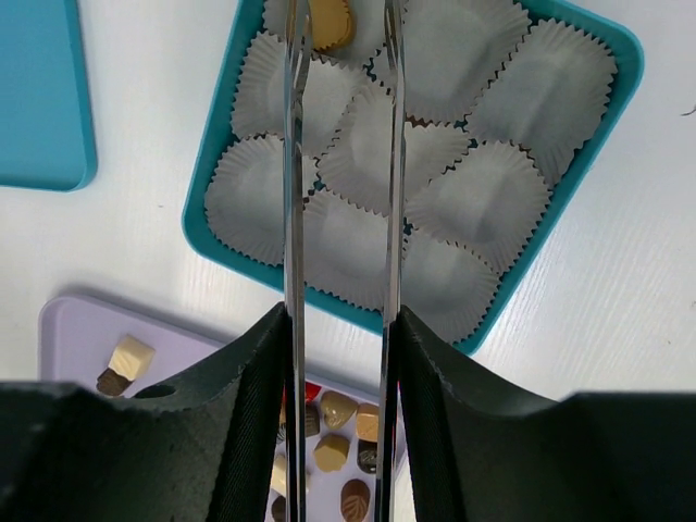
If the lilac tray @ (81, 328) were pushed sideways toward the image's nearest edge, would it go left or right?
Answer:
Left.
If only the left half of the picture were blacked out, would the lilac tray @ (81, 328) be mostly blacked out too?
Answer:
Yes.
